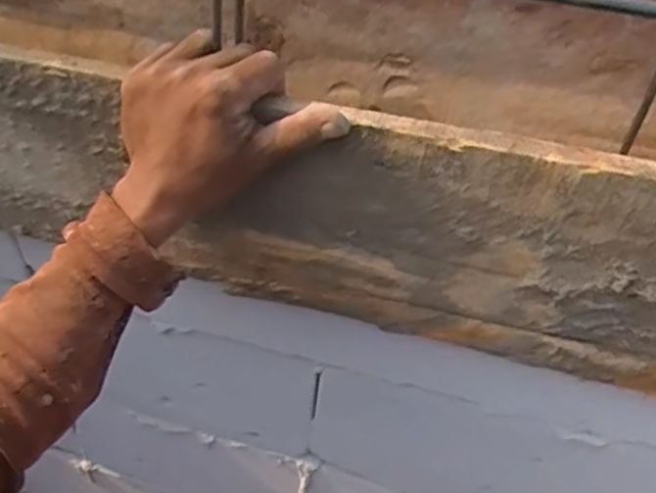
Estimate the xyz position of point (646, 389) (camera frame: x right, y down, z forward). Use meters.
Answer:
(0.216, 0.101, 0.508)

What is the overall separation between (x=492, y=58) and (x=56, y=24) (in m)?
0.33

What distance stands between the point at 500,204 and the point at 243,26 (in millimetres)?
215

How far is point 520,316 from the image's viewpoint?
48.2 cm

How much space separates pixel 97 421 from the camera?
2.654 feet

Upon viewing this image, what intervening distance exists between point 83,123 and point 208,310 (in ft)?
0.72

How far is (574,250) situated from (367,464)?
0.38 meters

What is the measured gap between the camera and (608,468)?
2.016ft

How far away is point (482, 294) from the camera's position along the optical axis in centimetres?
47.6

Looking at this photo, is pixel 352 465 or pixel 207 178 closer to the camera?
pixel 207 178

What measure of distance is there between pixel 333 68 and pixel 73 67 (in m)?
0.18

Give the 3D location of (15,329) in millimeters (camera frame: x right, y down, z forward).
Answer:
(-186, 49, 388)

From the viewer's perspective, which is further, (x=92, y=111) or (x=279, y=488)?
(x=279, y=488)

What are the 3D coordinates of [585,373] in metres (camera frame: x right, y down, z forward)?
(0.175, 0.091, 0.506)

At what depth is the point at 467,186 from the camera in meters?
0.42

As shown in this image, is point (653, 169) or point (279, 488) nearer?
point (653, 169)

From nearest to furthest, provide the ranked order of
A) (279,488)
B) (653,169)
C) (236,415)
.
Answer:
1. (653,169)
2. (236,415)
3. (279,488)

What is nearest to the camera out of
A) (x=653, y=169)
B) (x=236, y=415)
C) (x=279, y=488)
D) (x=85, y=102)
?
(x=653, y=169)

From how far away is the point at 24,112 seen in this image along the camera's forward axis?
454mm

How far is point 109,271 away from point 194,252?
12.8cm

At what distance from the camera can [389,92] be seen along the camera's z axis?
502mm

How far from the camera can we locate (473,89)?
0.49 metres

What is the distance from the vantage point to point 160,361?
0.69 m
